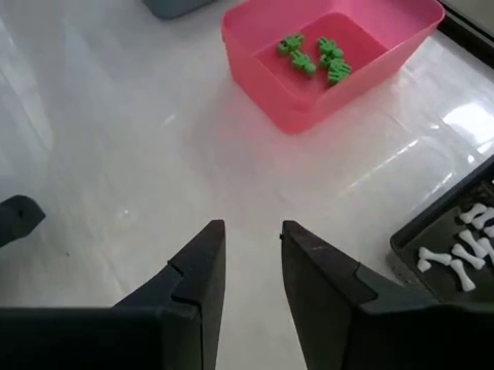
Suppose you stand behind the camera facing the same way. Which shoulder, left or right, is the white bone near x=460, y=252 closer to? right
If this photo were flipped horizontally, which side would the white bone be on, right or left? left
